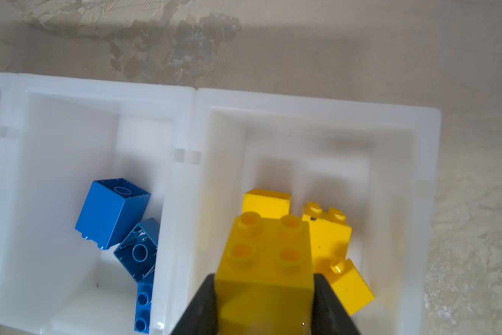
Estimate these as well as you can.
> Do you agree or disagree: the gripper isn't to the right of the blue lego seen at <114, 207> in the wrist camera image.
disagree
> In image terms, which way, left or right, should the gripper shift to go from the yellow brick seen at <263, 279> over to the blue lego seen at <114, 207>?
left
